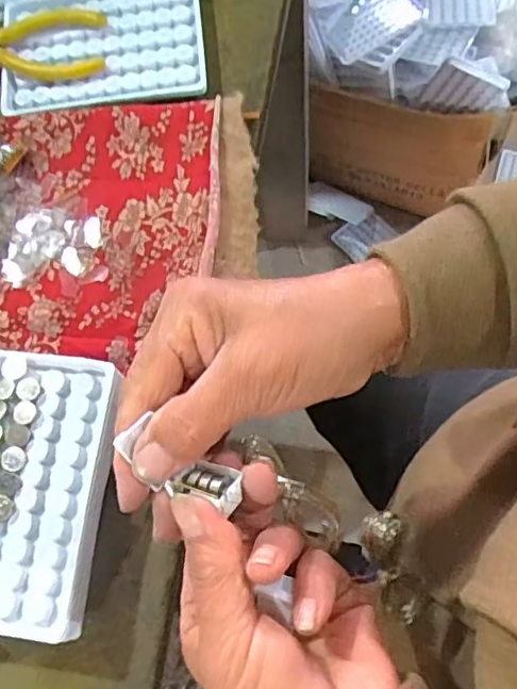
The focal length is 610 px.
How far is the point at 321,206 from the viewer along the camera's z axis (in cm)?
106.9

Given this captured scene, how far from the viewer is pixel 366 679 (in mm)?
219

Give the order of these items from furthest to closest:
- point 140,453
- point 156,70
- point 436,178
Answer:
point 436,178
point 156,70
point 140,453

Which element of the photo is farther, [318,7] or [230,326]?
[318,7]

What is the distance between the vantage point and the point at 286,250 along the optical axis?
1.087 metres

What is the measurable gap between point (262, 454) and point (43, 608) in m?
0.124

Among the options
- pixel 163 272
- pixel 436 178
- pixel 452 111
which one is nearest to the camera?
pixel 163 272

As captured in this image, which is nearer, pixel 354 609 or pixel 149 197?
pixel 354 609

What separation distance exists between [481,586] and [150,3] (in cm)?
38.9

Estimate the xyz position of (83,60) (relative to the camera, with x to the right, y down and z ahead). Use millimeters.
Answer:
(-111, -180, 390)

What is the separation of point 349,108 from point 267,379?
761 millimetres

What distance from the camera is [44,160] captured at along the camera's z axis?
14.35 inches

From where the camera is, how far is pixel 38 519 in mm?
289

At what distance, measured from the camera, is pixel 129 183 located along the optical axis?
14.05 inches

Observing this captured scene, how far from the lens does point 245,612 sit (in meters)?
0.213

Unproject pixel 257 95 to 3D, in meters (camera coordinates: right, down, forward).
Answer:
(0.000, -0.155, 0.382)

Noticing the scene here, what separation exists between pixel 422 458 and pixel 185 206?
24.0 cm

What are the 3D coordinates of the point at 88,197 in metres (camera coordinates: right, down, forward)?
(-0.099, -0.085, 0.357)

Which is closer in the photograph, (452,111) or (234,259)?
(234,259)

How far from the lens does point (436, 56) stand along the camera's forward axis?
827 mm

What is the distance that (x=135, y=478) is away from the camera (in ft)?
0.773

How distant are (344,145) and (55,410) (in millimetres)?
807

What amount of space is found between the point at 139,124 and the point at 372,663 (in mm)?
305
